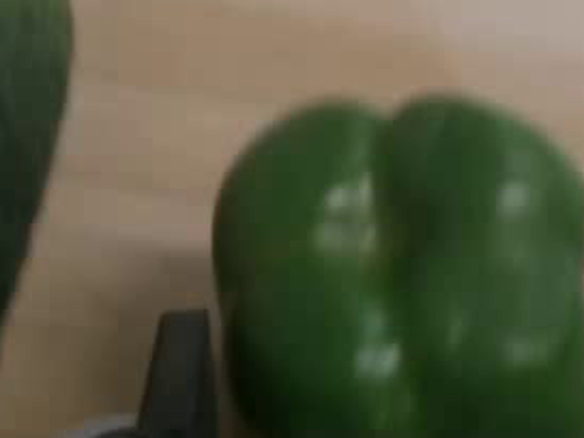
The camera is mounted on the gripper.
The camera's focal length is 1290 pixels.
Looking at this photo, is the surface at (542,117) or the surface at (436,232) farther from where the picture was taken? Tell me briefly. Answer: The surface at (542,117), I'd say.
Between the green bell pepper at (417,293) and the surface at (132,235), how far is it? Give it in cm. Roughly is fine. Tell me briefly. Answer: Looks like 9 cm.
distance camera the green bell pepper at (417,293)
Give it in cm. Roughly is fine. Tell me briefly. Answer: I'd estimate 19 cm.
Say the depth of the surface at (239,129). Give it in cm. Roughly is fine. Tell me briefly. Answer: I'd say 28 cm.
